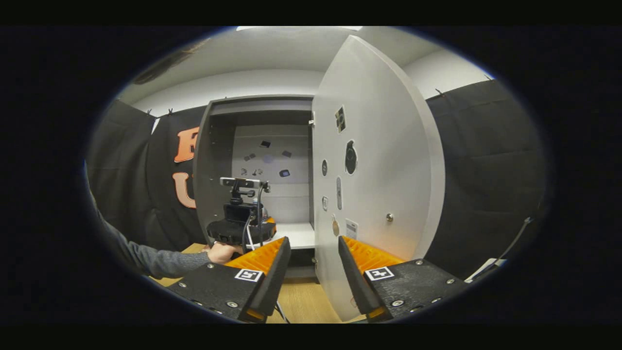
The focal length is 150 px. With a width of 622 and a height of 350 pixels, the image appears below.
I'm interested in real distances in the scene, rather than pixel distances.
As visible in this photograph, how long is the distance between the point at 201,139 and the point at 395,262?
1.811 ft

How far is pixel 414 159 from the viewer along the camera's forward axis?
0.084m

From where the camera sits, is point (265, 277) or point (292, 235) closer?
point (265, 277)

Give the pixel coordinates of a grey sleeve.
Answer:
[150, 257]

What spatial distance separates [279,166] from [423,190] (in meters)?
0.674

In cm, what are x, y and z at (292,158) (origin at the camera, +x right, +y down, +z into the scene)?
(-9.4, -15.6, 71.1)

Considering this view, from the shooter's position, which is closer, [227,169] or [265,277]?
[265,277]

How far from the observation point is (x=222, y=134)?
19.38 inches

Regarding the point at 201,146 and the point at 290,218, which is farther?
the point at 290,218

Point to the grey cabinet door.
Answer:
(378,161)

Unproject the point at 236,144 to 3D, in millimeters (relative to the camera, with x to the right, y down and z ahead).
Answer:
(-367, -235, 627)

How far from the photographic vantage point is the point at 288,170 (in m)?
0.715

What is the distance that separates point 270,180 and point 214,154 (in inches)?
12.51

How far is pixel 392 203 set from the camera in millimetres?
113

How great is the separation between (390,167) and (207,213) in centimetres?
52.9

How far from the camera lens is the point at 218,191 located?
0.494 metres

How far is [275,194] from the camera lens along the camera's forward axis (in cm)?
71.2

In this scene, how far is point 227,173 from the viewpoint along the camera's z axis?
574mm

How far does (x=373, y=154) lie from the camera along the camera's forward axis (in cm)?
13.8

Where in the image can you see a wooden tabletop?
(301, 301)
